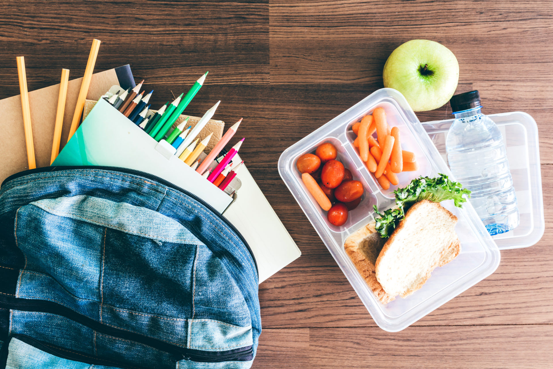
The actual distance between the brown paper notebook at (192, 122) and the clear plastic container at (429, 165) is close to 245 mm.
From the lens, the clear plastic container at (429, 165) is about 372 mm away.
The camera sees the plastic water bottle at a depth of 386 mm.
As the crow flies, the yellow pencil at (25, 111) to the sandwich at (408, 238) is 385 mm.
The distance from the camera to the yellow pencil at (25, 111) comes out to 335 mm.
